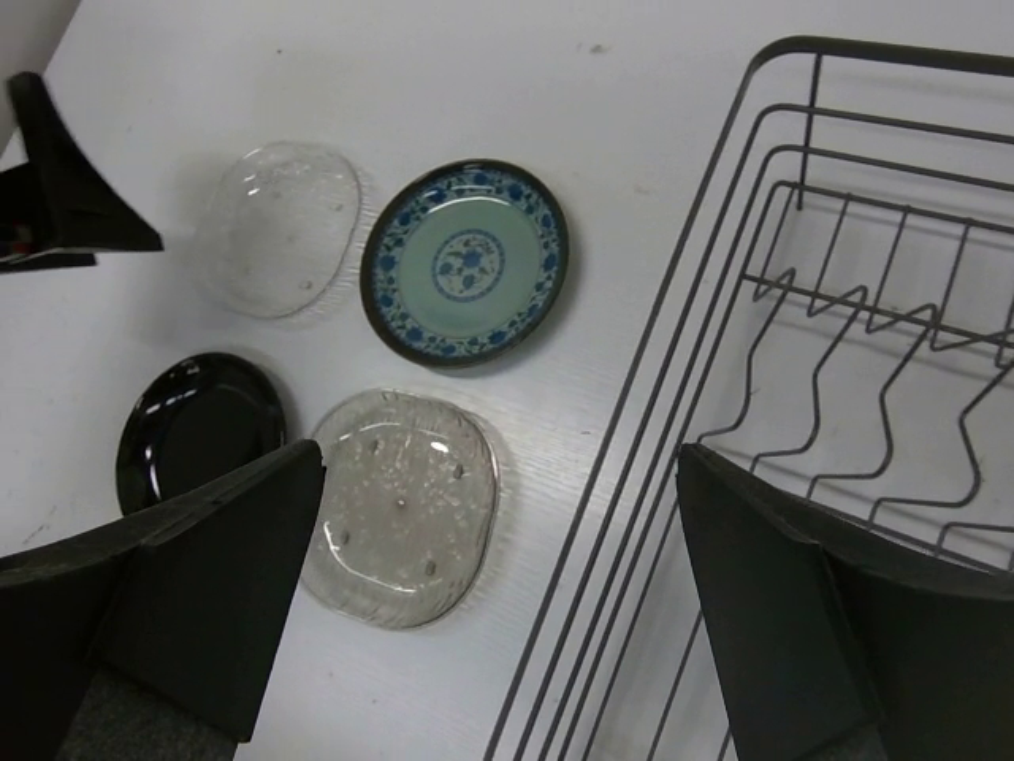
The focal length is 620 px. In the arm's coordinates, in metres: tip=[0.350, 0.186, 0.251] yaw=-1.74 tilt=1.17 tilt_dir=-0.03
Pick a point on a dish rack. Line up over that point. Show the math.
Dish rack: pixel (829, 341)
Where the gripper would land: (636, 514)
Error right in the image ≈ 0.113 m
Error up in the image ≈ 0.094 m
Image right, in the arm's axes = (cos(yaw), sin(yaw)) = (cos(-1.74), sin(-1.74)) = (-0.168, -0.986)
Image up, in the arm's axes = (-sin(yaw), cos(yaw)) = (0.986, -0.168)
Move = error right × image right + error up × image up = 0.113 × (-0.168, -0.986) + 0.094 × (0.986, -0.168) = (0.074, -0.127) m
Target = tip + move = (0.350, 0.186) + (0.074, -0.127) = (0.424, 0.059) m
Distance to move = √(0.074² + (-0.127)²) = 0.147 m
Lined up before moving (within 0.02 m)? 0.147 ≥ 0.02, so no
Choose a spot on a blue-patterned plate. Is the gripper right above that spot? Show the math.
Blue-patterned plate: pixel (466, 252)
Where the gripper would land: (636, 514)
Error right in the image ≈ -0.108 m
Error up in the image ≈ 0.177 m
Image right, in the arm's axes = (cos(yaw), sin(yaw)) = (cos(-1.74), sin(-1.74)) = (-0.168, -0.986)
Image up, in the arm's axes = (-sin(yaw), cos(yaw)) = (0.986, -0.168)
Move = error right × image right + error up × image up = -0.108 × (-0.168, -0.986) + 0.177 × (0.986, -0.168) = (0.193, 0.077) m
Target = tip + move = (0.350, 0.186) + (0.193, 0.077) = (0.543, 0.263) m
Distance to move = √(0.193² + 0.077²) = 0.208 m
Lined up (within 0.02 m)? 0.208 ≥ 0.02, so no
